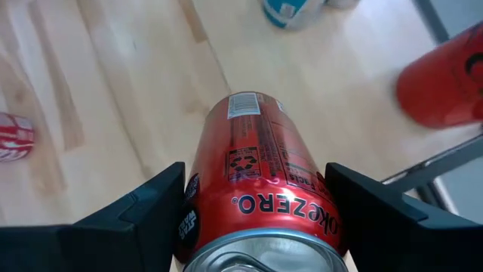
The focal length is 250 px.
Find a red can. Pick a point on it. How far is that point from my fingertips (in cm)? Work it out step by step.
Where the fingertips would meet: pixel (264, 175), depth ≈ 10.9 cm
Red can: pixel (16, 125), depth ≈ 30.6 cm
Ahead = object depth - fingertip depth = 30.6 - 10.9 = 19.7 cm
Right of the fingertips ≈ -29.3 cm
Down from the fingertips ≈ -2.8 cm
Total distance = √(ahead² + right² + down²) = √(19.7² + (-29.3)² + (-2.8)²) = 35.4 cm
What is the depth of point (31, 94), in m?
0.349
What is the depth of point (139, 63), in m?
0.365
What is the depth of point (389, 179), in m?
0.211
